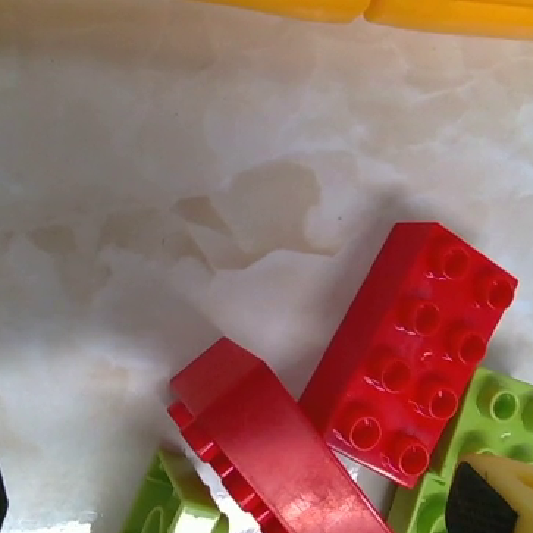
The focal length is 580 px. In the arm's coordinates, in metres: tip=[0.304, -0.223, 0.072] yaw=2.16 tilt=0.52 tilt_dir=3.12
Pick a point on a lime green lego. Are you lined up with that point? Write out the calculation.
Lime green lego: at (175, 527)
Where the gripper would land: (160, 403)
Error right in the picture: about -0.002 m
Error up in the picture: about -0.021 m
Picture right, in the arm's axes = (cos(yaw), sin(yaw)) = (cos(2.16), sin(2.16)) = (-0.556, 0.831)
Picture up, in the arm's axes = (-sin(yaw), cos(yaw)) = (-0.831, -0.556)
Move = error right * picture right + error up * picture up = -0.002 * (-0.556, 0.831) + (-0.021) * (-0.831, -0.556) = (0.019, 0.010) m
New position = tip + move = (0.304, -0.223) + (0.019, 0.010) = (0.323, -0.213) m
Length of the move = sqrt(0.019^2 + 0.010^2) = 0.021 m
Lined up (within 0.02 m)? 0.021 >= 0.02, so no
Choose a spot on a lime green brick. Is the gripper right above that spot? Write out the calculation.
Lime green brick: at (508, 417)
Where the gripper would land: (160, 403)
Error right in the picture: about 0.092 m
Error up in the picture: about -0.008 m
Picture right, in the arm's axes = (cos(yaw), sin(yaw)) = (cos(2.16), sin(2.16)) = (-0.556, 0.831)
Picture up, in the arm's axes = (-sin(yaw), cos(yaw)) = (-0.831, -0.556)
Move = error right * picture right + error up * picture up = 0.092 * (-0.556, 0.831) + (-0.008) * (-0.831, -0.556) = (-0.045, 0.081) m
New position = tip + move = (0.304, -0.223) + (-0.045, 0.081) = (0.259, -0.142) m
Length of the move = sqrt((-0.045)^2 + 0.081^2) = 0.093 m
Lined up (within 0.02 m)? 0.093 >= 0.02, so no
